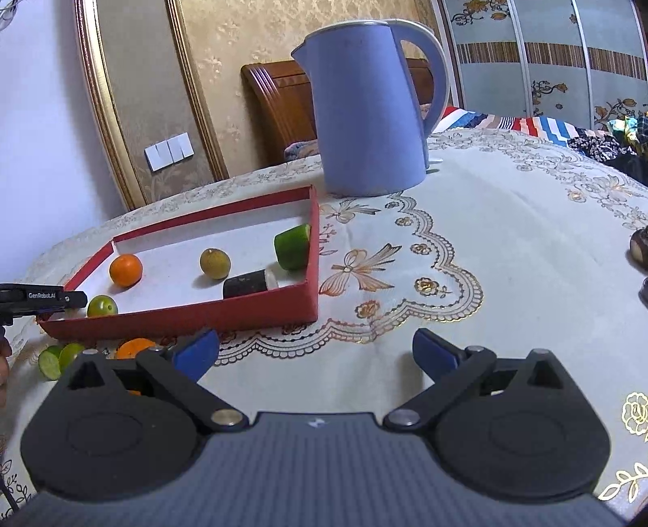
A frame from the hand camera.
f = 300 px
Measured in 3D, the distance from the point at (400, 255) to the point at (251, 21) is 140 centimetres.
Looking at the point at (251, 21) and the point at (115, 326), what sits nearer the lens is the point at (115, 326).
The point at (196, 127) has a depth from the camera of 100 centimetres.
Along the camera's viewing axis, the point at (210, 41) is 96 centimetres out.
